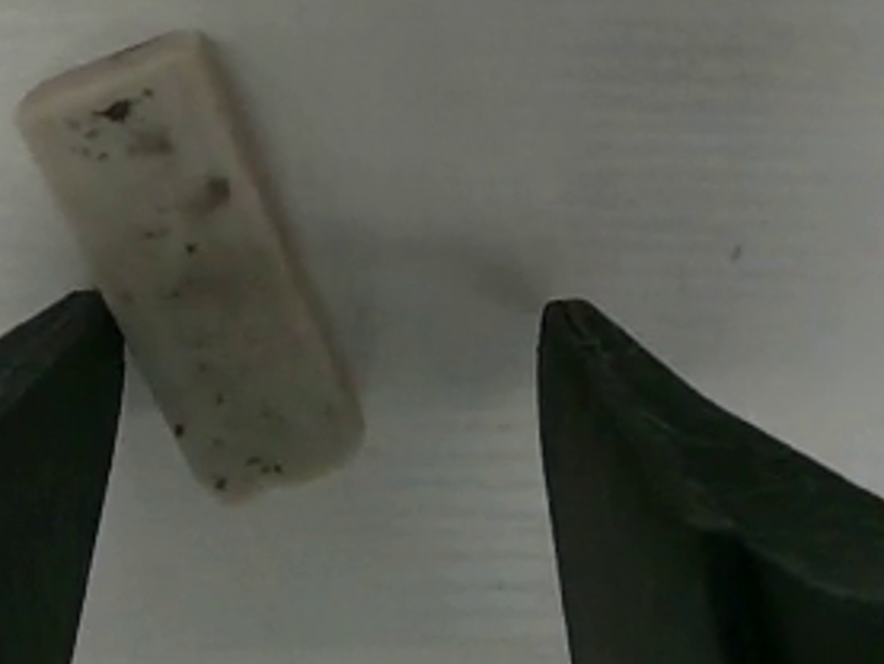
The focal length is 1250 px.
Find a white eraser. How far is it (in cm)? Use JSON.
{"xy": [145, 154], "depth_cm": 13.3}
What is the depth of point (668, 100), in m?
0.14
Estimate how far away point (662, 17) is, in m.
0.14
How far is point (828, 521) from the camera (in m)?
0.08
